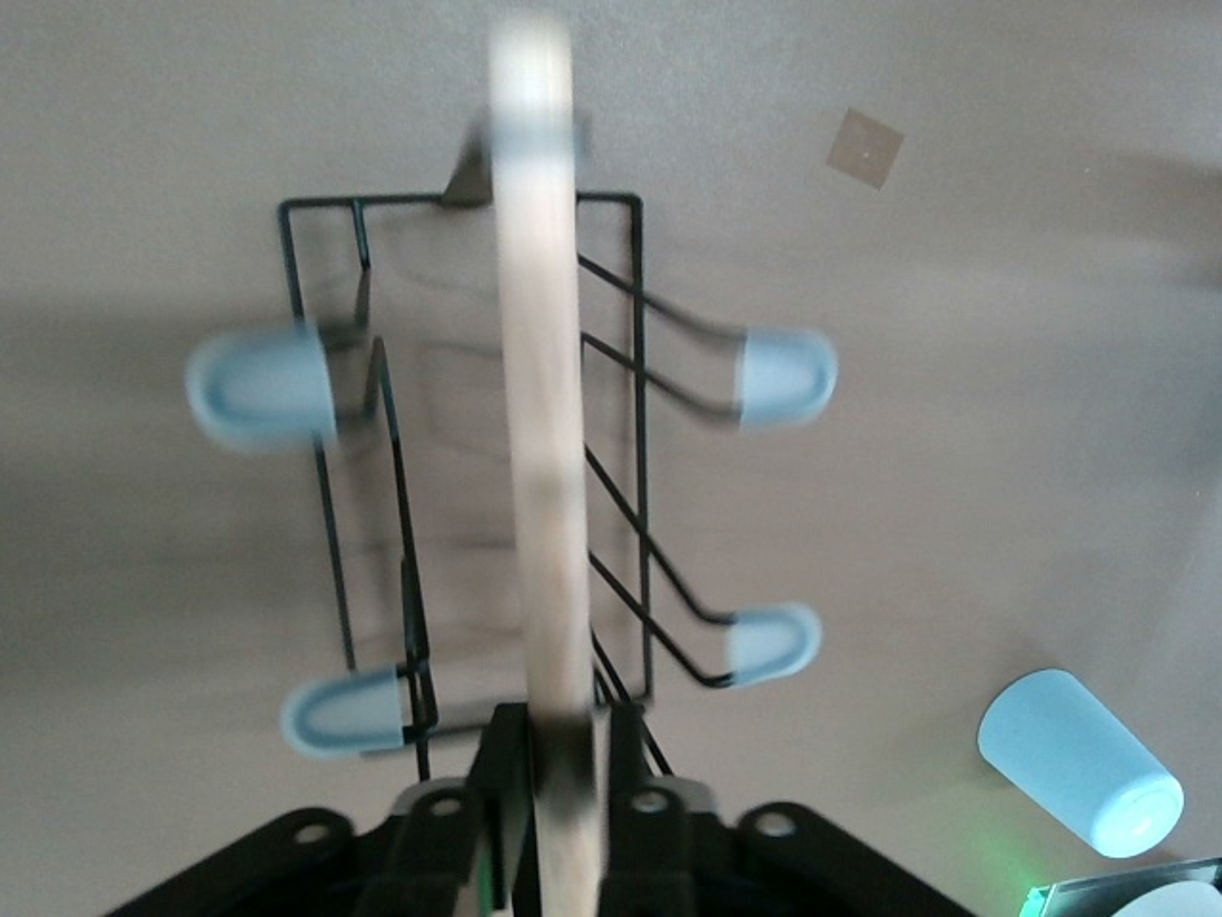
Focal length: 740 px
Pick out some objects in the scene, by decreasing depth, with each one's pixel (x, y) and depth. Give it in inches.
light blue cup: [1045, 732]; 16.5 in
black wire rack: [426, 721]; 13.6 in
light blue cup: [781, 379]; 6.6 in
light blue cup: [266, 388]; 5.6 in

